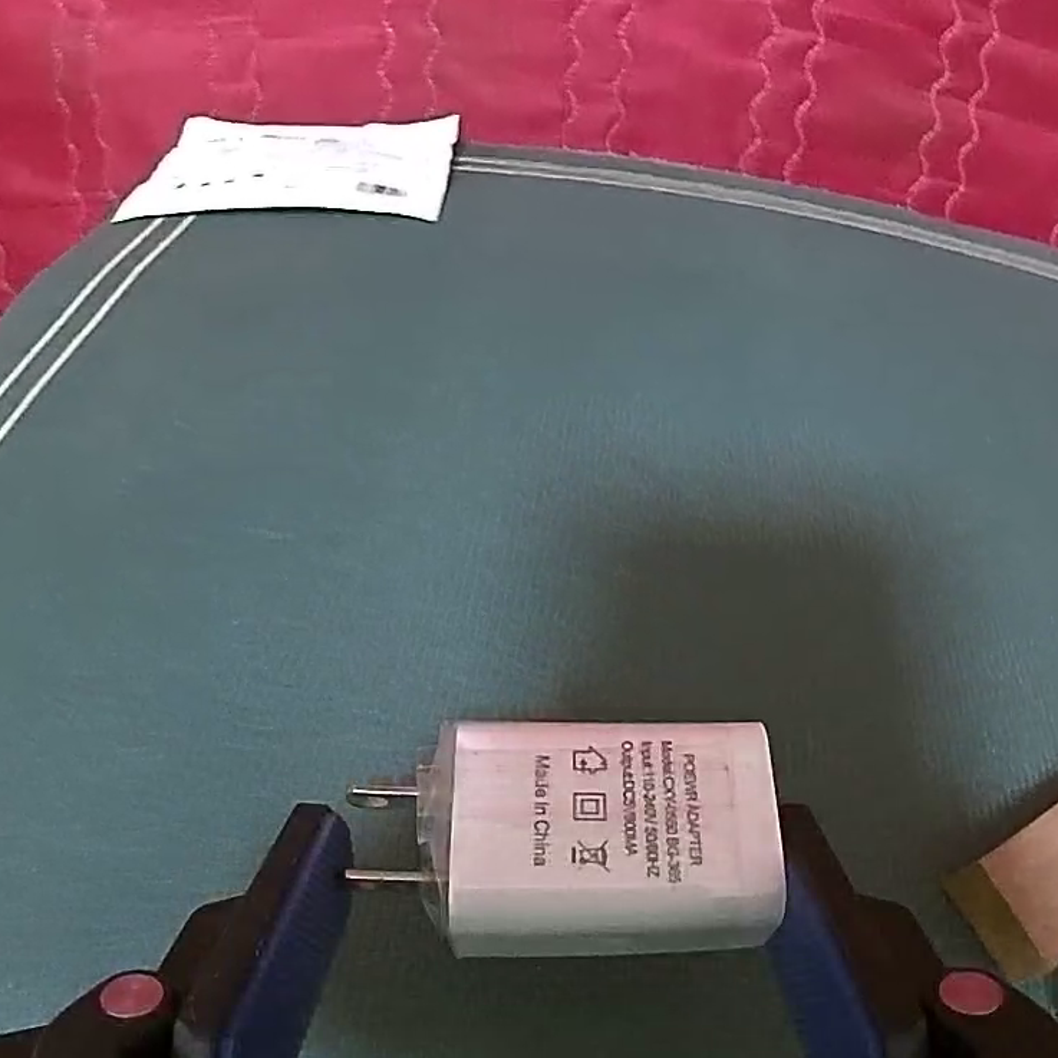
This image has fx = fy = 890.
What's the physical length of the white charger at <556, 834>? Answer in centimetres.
~4.7 cm

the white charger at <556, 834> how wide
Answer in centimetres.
~3.1 cm

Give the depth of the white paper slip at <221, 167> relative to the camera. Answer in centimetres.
~36.3 cm

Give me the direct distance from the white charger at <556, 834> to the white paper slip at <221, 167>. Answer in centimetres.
~37.8 cm

